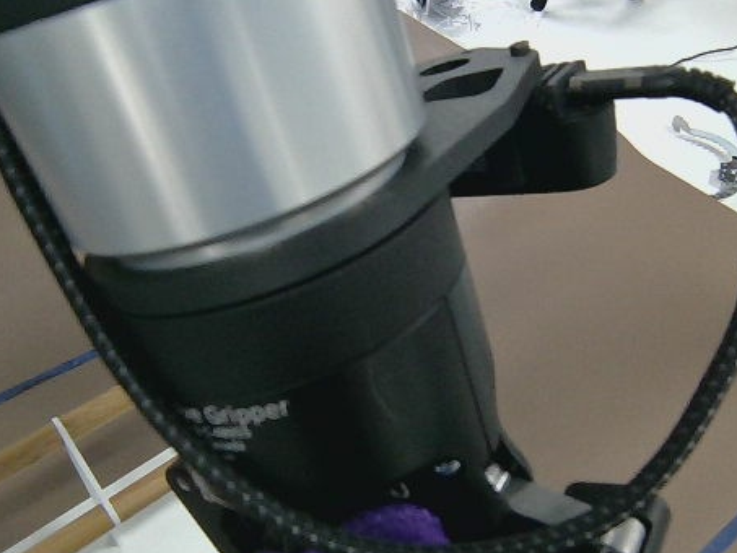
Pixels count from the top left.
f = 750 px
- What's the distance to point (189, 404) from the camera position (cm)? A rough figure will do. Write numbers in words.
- fourteen centimetres
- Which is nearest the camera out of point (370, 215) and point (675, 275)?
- point (370, 215)
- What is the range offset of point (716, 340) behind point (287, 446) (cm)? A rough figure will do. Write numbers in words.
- forty-seven centimetres
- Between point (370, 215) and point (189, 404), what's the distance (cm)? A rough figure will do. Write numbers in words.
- five centimetres
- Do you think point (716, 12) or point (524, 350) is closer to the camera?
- point (524, 350)
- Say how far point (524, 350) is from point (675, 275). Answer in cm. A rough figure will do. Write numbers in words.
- seventeen centimetres
